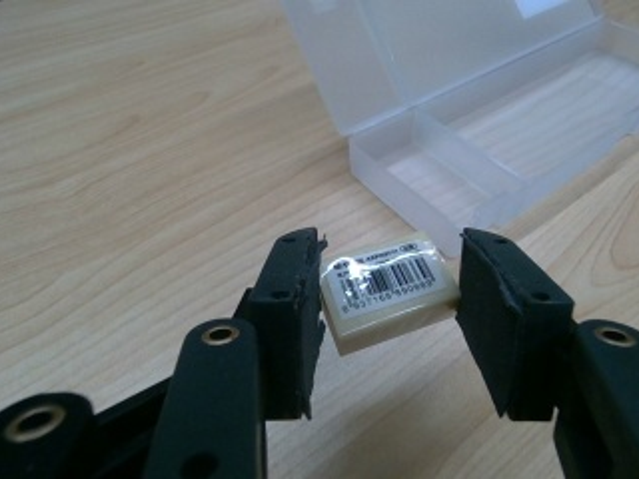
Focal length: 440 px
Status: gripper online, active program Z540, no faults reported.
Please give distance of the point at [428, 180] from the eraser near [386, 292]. roughly 4.9 inches
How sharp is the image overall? Slightly soft and grainy
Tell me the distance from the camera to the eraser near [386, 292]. roughly 3.6 inches
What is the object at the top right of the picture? It is a translucent plastic case with compartments.
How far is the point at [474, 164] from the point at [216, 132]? roughly 5.4 inches
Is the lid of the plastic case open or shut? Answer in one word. Open
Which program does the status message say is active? The active program is Z540.
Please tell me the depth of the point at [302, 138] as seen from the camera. roughly 9.1 inches
